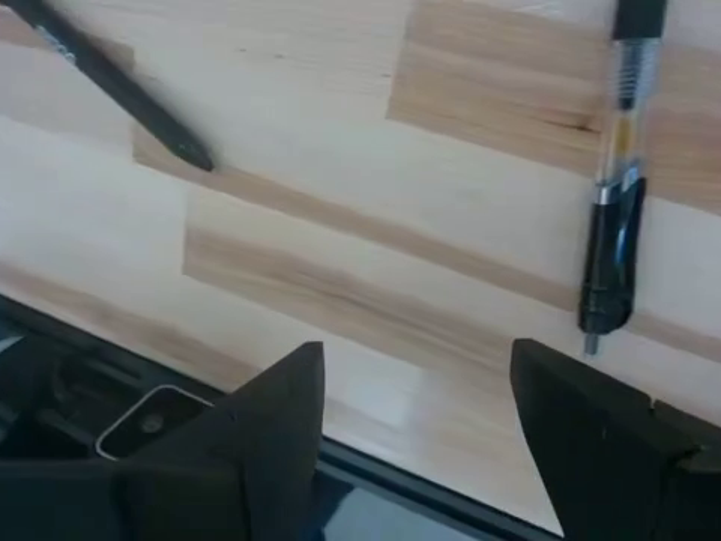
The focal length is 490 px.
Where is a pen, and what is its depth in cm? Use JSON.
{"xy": [606, 305], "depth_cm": 15.7}
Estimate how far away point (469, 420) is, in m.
0.195
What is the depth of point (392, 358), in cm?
19.6
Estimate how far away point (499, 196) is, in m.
0.159
